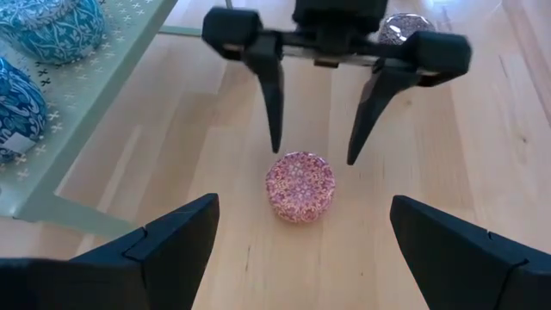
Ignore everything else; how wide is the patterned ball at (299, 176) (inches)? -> approx. 2.3in
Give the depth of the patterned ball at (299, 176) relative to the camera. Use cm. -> approx. 24.8cm
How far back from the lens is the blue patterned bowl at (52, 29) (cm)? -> approx. 16.8cm
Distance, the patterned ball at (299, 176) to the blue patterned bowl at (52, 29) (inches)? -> approx. 7.8in
